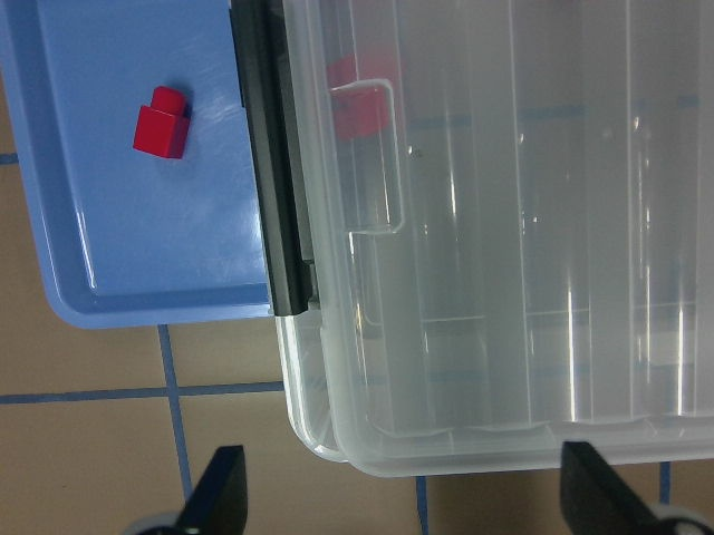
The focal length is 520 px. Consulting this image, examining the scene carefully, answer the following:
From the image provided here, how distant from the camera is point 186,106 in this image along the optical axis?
45.7cm

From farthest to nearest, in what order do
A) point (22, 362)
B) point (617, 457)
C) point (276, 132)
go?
point (22, 362) > point (617, 457) > point (276, 132)

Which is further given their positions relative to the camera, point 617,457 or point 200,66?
point 200,66

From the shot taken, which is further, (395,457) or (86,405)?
(86,405)

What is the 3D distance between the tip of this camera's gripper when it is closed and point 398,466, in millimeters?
164

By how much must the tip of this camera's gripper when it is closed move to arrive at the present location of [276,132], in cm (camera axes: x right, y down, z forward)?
(-5.9, -13.4, 12.6)

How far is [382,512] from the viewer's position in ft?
1.733

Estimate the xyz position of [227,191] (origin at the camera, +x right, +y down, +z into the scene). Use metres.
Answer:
(-0.121, -0.071, 0.470)

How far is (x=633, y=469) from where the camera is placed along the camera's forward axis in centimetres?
50.6

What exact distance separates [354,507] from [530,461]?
0.276m

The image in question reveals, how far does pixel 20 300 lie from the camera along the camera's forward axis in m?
0.502

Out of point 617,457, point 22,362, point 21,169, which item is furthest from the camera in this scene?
point 22,362

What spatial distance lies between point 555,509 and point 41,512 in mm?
537

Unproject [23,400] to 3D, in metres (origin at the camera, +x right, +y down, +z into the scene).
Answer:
(-0.342, 0.133, 0.524)

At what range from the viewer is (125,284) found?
0.491 m

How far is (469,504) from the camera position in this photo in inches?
20.51

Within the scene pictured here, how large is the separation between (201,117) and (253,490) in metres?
0.371

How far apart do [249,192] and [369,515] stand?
0.346 m

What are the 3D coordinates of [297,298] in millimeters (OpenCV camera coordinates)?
(-37, 17, 304)

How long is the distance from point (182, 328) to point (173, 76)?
231mm

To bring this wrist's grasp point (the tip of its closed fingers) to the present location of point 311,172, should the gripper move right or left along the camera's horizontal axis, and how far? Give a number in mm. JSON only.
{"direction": "left", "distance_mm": 39}

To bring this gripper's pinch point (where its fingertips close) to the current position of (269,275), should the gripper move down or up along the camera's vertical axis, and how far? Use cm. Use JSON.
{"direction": "up", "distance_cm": 5.4}

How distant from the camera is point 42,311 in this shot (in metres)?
0.503

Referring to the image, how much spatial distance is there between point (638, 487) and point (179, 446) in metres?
0.460

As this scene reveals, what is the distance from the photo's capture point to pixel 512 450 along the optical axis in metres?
0.313

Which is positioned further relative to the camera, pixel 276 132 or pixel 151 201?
pixel 151 201

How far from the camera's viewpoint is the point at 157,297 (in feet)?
1.593
